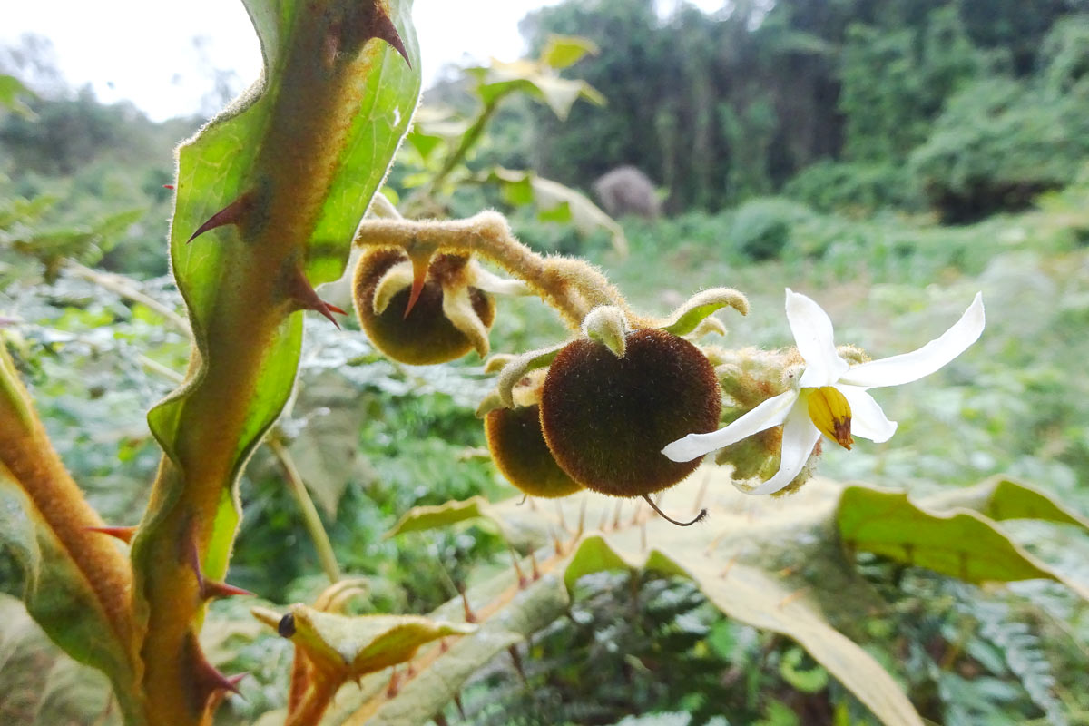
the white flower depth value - 94 mm
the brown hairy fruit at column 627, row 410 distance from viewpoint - 95 mm
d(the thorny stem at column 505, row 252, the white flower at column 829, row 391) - 45 mm
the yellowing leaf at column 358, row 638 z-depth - 101 mm
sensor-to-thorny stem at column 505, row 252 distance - 105 mm
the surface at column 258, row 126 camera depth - 87 mm
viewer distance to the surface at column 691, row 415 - 95 mm
